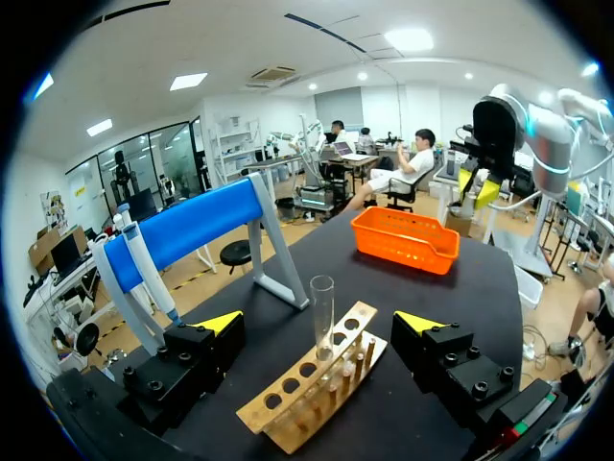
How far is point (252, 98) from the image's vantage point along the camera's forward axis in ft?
13.366

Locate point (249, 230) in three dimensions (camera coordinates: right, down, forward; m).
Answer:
(-0.136, -0.020, 0.401)

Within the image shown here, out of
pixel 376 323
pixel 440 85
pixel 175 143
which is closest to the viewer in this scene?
pixel 376 323

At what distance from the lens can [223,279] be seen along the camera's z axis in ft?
5.722

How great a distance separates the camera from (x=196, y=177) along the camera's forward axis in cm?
486.7

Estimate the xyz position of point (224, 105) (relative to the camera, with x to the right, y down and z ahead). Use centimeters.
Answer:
(-216.7, -315.4, 364.3)

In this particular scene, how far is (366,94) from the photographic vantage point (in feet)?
14.454

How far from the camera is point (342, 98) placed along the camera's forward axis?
4.876m

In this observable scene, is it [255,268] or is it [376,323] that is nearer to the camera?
[376,323]

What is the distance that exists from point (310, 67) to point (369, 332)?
14.575ft

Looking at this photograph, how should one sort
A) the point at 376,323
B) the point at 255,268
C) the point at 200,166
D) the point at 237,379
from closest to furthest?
1. the point at 237,379
2. the point at 376,323
3. the point at 255,268
4. the point at 200,166

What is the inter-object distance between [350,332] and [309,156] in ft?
9.501

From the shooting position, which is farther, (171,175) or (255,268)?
(171,175)

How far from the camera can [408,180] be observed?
1.907 m

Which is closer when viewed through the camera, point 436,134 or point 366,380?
point 366,380

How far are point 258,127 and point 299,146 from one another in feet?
8.202

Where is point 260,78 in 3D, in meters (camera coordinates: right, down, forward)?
(-1.155, -3.327, 3.100)

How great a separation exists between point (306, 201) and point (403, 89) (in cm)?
411.5

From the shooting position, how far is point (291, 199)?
2.763 meters

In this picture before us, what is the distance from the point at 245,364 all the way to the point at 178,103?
521.7 cm

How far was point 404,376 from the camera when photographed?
24.8 centimetres

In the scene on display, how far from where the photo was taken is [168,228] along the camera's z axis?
0.223 meters

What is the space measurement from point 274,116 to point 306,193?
11.310 ft
